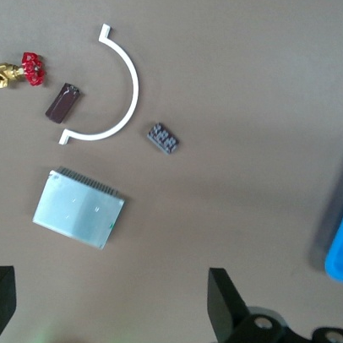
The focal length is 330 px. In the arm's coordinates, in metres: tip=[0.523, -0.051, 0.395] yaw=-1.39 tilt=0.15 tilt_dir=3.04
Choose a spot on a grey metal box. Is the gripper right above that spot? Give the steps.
Grey metal box: pixel (80, 219)
Spot straight below the gripper: (135, 145)
Error right in the image ≈ -0.094 m
Error up in the image ≈ -0.120 m
Image right, in the arm's axes = (cos(yaw), sin(yaw)) = (cos(-1.39), sin(-1.39)) = (0.180, -0.984)
Image up, in the arm's axes = (-sin(yaw), cos(yaw)) = (0.984, 0.180)
Move = error right × image right + error up × image up = -0.094 × (0.180, -0.984) + (-0.120) × (0.984, 0.180) = (-0.135, 0.071) m
New position = tip + move = (0.523, -0.051) + (-0.135, 0.071) = (0.388, 0.020) m
Length of the move = √((-0.135)² + 0.071²) = 0.153 m
Lined up (within 0.02 m)? 0.153 ≥ 0.02, so no
